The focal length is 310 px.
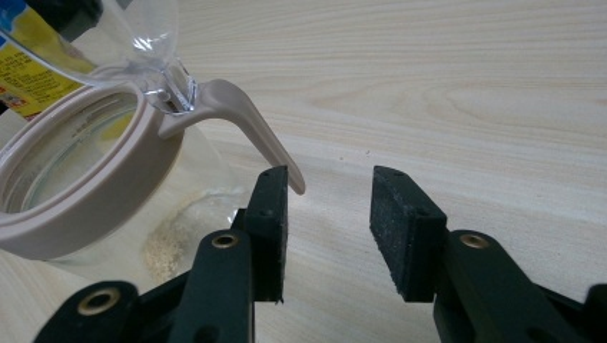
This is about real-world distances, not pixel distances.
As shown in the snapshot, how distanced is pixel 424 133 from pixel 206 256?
150mm

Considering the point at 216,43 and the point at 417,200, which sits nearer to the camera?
the point at 417,200

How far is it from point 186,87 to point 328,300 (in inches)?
4.24

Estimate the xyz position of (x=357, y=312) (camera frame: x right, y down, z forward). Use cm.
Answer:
(2.4, 6.2, 13.5)

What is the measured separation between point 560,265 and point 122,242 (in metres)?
0.224

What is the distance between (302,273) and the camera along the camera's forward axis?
0.154 m

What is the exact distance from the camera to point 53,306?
19.6 cm

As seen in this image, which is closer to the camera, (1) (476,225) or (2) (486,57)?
(1) (476,225)

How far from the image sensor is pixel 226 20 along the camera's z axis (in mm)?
374

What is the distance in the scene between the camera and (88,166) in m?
0.150

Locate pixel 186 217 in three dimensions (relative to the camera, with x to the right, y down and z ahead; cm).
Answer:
(-7.1, 2.9, 19.1)

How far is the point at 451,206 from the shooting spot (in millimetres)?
149

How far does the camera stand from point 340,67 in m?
0.242

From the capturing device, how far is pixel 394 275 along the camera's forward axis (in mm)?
82

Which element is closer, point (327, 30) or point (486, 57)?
point (486, 57)

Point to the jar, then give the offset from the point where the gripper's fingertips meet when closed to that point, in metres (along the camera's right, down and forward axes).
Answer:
[88, 207], offset (-0.073, 0.004, -0.020)

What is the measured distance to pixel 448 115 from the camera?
18.0 cm

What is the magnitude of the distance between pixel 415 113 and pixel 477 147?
0.139 feet
